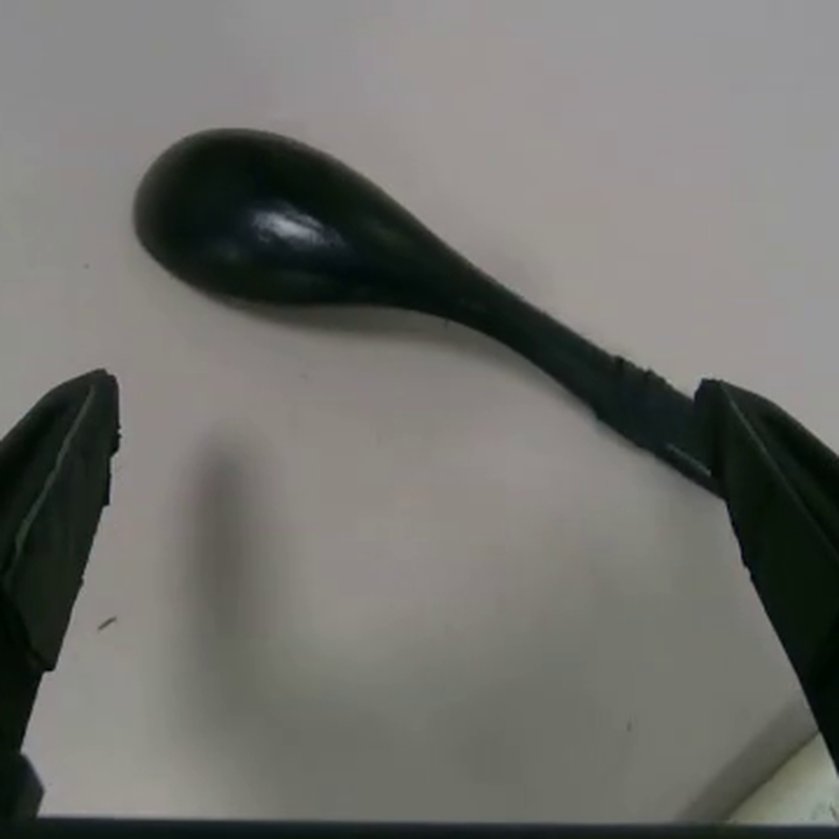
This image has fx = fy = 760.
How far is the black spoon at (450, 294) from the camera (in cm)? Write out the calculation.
True span ≈ 12.9 cm
Edges: (147, 174), (661, 377)
Span in the image = √((661 - 147)² + (377 - 174)²) = 553 px
Distance = focal length · true span / span in the image = 760 · 12.9 / 553 = 17.7 cm
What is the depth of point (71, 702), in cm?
16.3
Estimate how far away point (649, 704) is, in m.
0.175
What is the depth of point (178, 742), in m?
0.165
